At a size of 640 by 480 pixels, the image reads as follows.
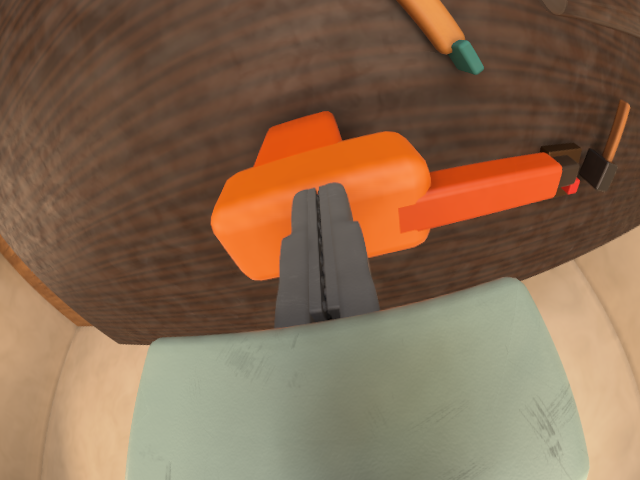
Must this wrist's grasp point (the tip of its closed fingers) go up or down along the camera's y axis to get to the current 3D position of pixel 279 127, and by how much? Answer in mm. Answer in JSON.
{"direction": "up", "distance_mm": 74}

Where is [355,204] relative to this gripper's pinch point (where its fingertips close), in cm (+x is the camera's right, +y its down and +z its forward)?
(1.9, 1.6, 0.4)

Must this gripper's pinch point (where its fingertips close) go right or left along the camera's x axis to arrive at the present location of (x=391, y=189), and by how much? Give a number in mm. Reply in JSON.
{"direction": "right", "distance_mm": 38}

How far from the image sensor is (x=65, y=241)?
0.330 metres

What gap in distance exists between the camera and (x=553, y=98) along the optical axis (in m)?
0.198

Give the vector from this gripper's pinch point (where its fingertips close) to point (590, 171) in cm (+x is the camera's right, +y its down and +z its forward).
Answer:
(45.8, -8.1, 11.2)

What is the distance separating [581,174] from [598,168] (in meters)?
0.042

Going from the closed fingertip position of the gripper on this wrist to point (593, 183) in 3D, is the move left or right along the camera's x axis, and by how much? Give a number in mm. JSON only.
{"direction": "right", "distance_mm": 459}

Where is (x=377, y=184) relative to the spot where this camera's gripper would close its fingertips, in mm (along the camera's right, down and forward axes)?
(30, 6, -2)

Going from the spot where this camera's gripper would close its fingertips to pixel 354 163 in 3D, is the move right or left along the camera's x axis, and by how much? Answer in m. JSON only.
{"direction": "right", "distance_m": 0.019}

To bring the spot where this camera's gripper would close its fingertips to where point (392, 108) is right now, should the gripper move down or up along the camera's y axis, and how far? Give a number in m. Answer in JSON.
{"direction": "up", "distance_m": 0.102}

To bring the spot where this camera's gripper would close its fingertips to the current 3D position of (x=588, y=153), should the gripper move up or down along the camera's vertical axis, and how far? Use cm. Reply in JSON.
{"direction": "up", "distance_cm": 11.2}

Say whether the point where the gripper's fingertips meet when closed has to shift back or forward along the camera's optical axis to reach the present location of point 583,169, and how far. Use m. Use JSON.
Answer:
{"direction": "forward", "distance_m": 0.127}

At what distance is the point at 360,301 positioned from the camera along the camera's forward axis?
0.062 m

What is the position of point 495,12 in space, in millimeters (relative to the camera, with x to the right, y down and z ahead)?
(185, -240, 143)

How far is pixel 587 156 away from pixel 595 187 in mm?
55

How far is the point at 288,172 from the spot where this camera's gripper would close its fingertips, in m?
0.027

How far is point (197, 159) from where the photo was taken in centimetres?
26.1

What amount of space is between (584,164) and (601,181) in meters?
0.046

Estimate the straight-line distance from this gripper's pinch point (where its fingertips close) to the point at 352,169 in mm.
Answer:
18
